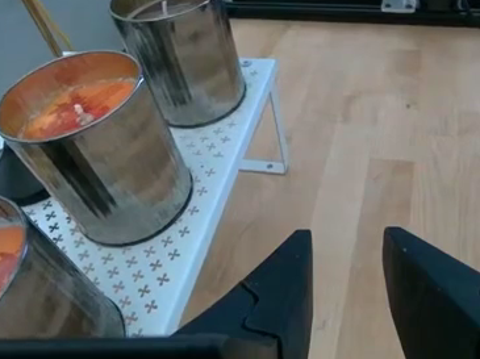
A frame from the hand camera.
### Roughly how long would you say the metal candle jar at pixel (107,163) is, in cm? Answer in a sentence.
The actual length of the metal candle jar at pixel (107,163) is close to 11.2 cm.

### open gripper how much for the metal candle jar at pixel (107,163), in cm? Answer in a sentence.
The physical width of the metal candle jar at pixel (107,163) comes out to 7.1 cm.

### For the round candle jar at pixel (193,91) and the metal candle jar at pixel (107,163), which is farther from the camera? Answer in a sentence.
Between the round candle jar at pixel (193,91) and the metal candle jar at pixel (107,163), the more distant from the lens is the round candle jar.

